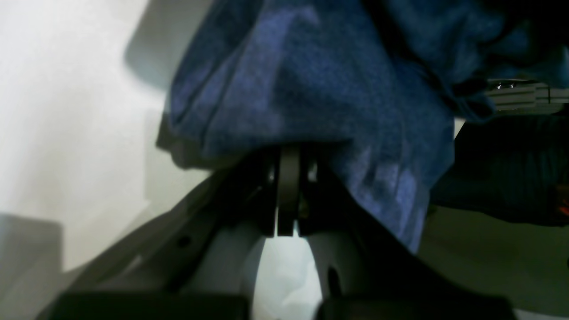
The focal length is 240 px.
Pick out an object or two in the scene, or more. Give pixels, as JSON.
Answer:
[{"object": "t-shirt", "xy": [302, 89]}]

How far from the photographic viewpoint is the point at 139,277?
50 mm
